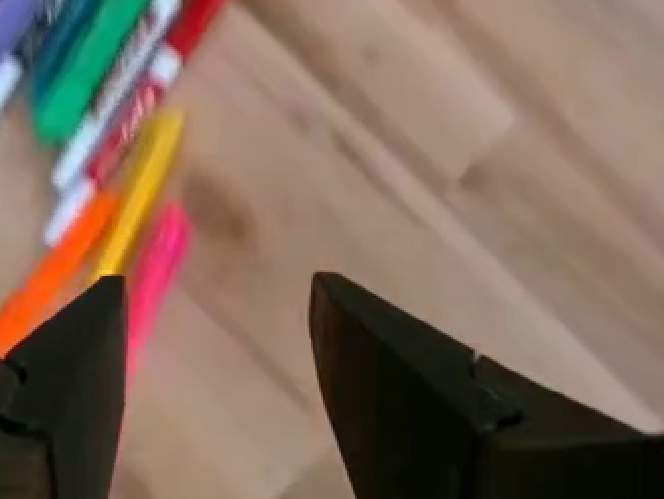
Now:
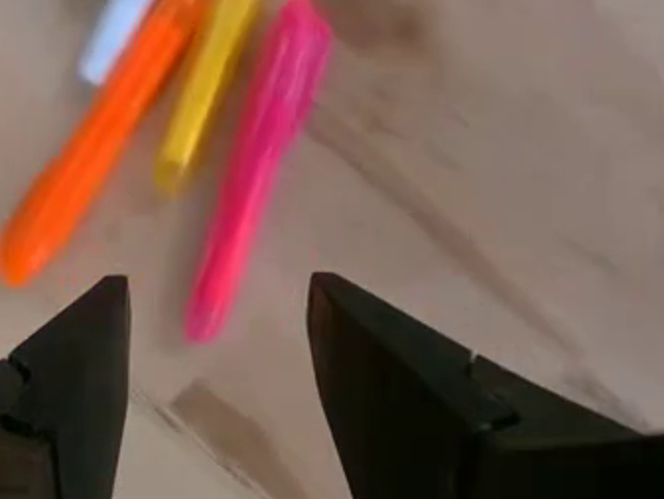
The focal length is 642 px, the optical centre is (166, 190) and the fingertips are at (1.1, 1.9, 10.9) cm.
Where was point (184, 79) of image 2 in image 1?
[103, 248]
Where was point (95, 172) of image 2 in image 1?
[45, 299]
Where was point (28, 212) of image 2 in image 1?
out of view
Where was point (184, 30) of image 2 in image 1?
[105, 219]
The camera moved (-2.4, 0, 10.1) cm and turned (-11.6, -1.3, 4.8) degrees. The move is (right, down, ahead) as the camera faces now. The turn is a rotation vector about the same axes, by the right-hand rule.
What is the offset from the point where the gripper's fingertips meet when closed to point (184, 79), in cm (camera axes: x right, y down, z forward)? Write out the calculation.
Match in image 1: (103, 248)
Lens distortion: small
With the camera's turn undone = (103, 248) rotated by (11.6, 1.3, -4.8) degrees = (117, 122)
Shift in x = 117 − 184 = -67 px
Pixels from centre = 117 − 166 = -49 px
Depth = (focal length × move right − pixels from centre × move ahead) / shift = (642 × (-2.4) − (-49) × 10.1) / (-67) = (-1540.8 − (-494.9)) / (-67) = -1045.9 / (-67) = 15.6 cm
Right of the camera = (x − centre x) × depth / focal length = (184 − 166) × 15.6 / 642 = 0.4 cm
Down from the camera = (y − centre y) × depth / focal length = (79 − 190) × 15.6 / 642 = -2.7 cm
Offset = (right, down, depth) − fingertips = (0.4, -2.7, 15.6) − (1.1, 1.9, 10.9) = (-0.7, -4.6, 4.7) cm
Is that point where the fingertips would close? no
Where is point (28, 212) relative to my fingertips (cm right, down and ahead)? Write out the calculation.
Match in image 1: out of view, so can't triangulate
Depth ≈ 16.7 cm
Right of the camera = (x − centre x) × depth / focal length = (28 − 166) × 16.7 / 642 = -3.6 cm
Down from the camera = (y − centre y) × depth / focal length = (212 − 190) × 16.7 / 642 = 0.6 cm
Offset = (right, down, depth) − fingertips = (-3.6, 0.6, 16.7) − (1.1, 1.9, 10.9) = (-4.7, -1.3, 5.8) cm
Is that point where the fingertips would close? no
